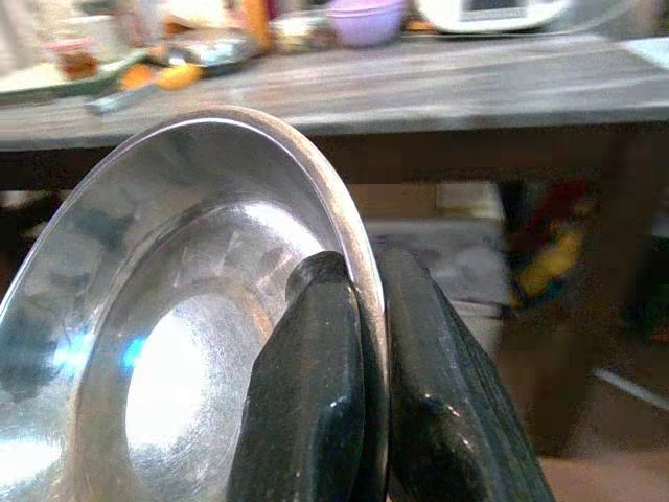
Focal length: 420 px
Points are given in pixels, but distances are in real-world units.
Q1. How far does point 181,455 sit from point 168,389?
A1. 2.4 centimetres

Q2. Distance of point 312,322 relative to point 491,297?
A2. 86.1 centimetres

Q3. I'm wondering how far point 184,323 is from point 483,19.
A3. 76.2 centimetres

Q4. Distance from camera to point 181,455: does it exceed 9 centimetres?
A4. yes

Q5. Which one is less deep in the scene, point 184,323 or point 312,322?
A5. point 312,322

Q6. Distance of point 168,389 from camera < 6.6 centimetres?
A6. no

